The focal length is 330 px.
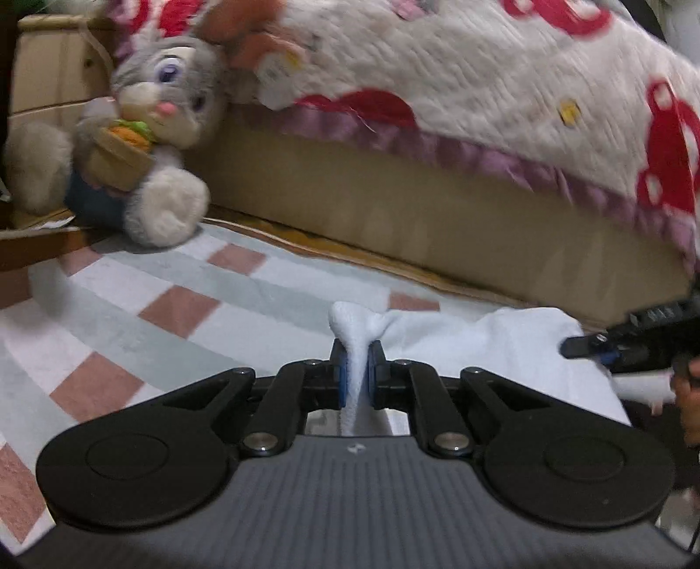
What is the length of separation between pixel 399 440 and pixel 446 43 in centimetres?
49.7

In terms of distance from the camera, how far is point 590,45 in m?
0.318

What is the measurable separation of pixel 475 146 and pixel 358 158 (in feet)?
0.574

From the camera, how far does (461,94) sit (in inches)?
15.63

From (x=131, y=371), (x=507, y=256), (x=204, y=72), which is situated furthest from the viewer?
(x=507, y=256)

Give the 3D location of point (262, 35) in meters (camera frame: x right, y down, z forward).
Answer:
(-0.132, -0.340, 0.367)

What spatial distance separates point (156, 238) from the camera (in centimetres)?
38.0

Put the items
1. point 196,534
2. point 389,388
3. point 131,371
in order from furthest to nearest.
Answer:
point 131,371 → point 389,388 → point 196,534

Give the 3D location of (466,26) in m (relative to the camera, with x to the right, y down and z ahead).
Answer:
(0.164, -0.363, 0.362)

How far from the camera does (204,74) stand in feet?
1.249

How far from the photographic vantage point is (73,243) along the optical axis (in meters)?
0.331

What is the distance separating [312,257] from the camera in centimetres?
47.6

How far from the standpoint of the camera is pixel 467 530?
3.8 centimetres

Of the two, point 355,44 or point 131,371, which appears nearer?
point 131,371

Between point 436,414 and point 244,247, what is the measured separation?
431mm

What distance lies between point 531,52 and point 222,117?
19.85 inches

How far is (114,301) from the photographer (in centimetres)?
28.7

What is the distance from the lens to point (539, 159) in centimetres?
38.8

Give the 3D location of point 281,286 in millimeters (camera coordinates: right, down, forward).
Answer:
(-88, 17, 391)

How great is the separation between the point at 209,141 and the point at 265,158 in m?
0.121

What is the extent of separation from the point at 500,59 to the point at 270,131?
375 millimetres

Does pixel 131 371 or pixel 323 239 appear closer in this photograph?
pixel 131 371

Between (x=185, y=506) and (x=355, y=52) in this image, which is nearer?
(x=185, y=506)
